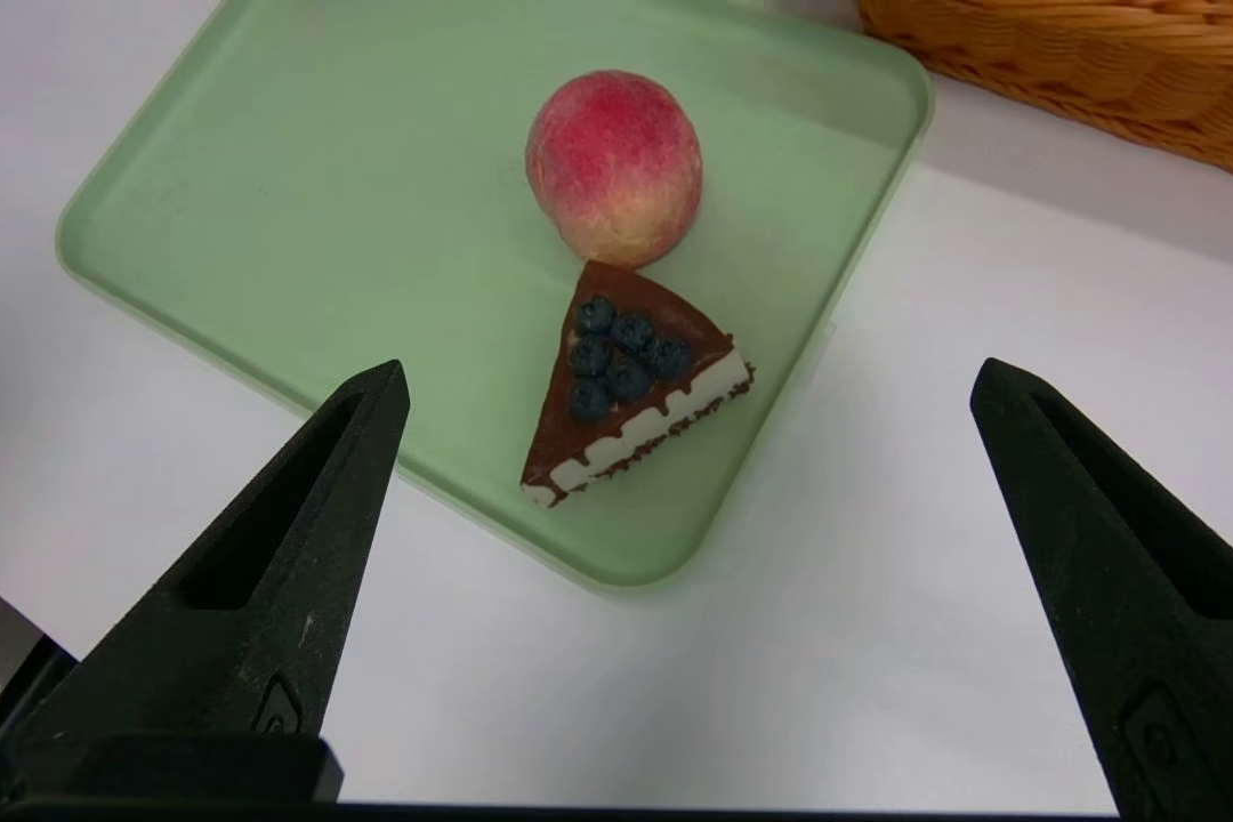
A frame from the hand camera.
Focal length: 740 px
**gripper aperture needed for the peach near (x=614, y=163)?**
0.066 meters

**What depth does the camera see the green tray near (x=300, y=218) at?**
0.371 meters

